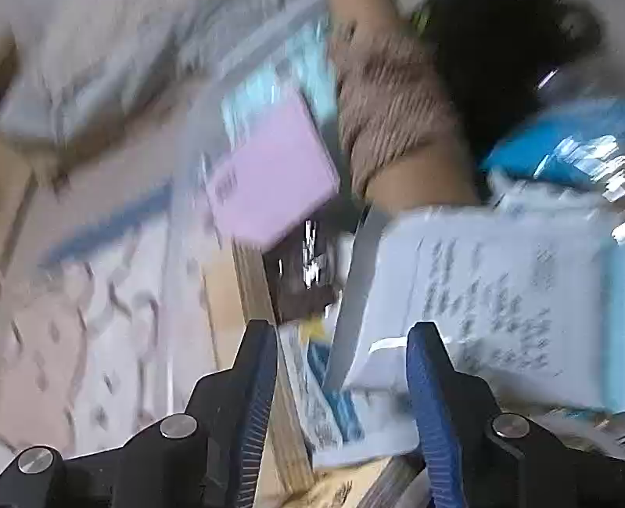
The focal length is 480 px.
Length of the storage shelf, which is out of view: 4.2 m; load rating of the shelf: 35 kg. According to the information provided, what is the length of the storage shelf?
The storage shelf is 4.2 m long.
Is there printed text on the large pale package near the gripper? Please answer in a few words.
Yes, there is.
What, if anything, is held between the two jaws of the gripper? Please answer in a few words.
Nothing; the jaws are open.
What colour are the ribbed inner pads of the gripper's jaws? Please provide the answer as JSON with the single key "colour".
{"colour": "blue"}
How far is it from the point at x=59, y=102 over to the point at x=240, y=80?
28.8 in
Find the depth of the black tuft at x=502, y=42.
7.4 in
